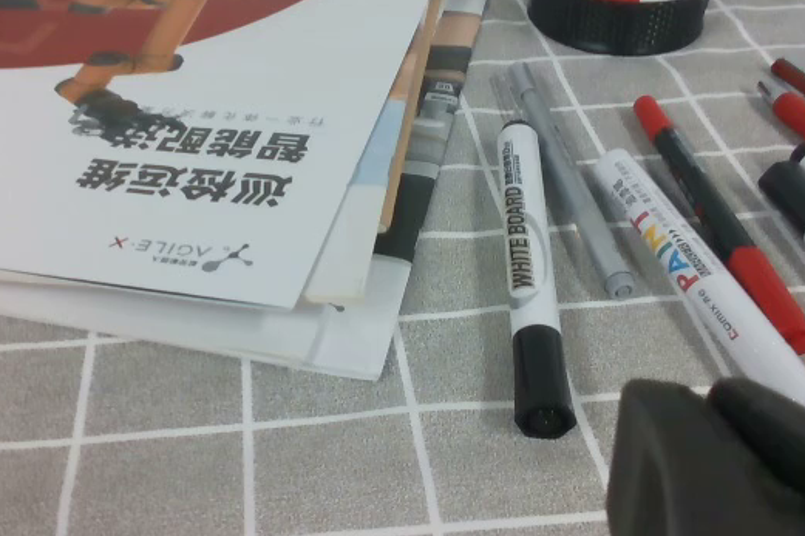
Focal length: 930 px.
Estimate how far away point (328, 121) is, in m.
0.36
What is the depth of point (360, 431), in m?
0.27
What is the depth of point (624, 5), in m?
0.42
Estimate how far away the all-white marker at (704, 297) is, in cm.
28.2
